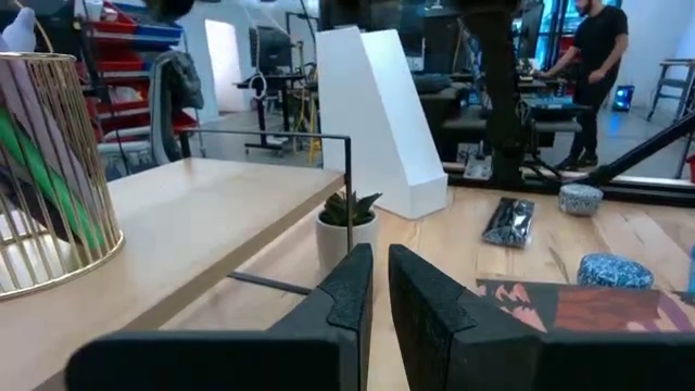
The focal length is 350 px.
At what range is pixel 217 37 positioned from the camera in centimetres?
422.4

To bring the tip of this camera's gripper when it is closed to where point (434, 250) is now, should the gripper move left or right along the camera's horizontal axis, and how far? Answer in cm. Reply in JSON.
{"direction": "right", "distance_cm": 10.5}

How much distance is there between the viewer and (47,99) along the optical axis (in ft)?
0.546

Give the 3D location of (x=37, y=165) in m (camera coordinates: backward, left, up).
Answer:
(-0.167, 0.151, 0.016)

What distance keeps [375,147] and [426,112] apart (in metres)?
0.520

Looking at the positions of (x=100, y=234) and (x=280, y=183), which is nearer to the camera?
(x=100, y=234)

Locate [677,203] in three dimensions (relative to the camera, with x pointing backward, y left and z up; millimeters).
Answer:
(-611, -574, -7)

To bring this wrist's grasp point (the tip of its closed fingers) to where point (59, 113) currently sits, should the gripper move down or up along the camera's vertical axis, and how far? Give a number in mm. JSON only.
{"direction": "up", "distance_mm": 62}

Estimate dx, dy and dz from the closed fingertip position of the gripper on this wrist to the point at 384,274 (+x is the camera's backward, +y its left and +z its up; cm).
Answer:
(-31.9, -3.2, -7.2)

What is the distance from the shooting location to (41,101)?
0.165m

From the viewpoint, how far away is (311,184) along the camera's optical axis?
0.313 metres

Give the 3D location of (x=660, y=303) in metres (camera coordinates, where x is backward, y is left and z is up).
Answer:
(-0.296, -0.264, -0.089)

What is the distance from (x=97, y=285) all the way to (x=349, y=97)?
0.525 meters

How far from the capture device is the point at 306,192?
292mm

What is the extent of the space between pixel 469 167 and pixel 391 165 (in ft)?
0.935

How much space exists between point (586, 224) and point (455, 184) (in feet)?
0.838

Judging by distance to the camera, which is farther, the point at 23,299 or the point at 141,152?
the point at 141,152

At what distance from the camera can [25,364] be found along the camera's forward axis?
0.122 meters

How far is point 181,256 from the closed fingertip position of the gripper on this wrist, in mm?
138

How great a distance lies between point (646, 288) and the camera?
347 millimetres

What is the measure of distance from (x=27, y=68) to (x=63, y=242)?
0.279ft

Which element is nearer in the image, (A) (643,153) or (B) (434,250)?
(B) (434,250)

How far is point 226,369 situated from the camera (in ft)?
0.114

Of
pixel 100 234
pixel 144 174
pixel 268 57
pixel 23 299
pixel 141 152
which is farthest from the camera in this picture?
pixel 268 57

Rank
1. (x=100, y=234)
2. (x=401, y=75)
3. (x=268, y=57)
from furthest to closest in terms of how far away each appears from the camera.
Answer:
(x=268, y=57) → (x=401, y=75) → (x=100, y=234)

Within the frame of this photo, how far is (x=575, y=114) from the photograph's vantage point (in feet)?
3.271

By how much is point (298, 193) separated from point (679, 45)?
17.943 ft
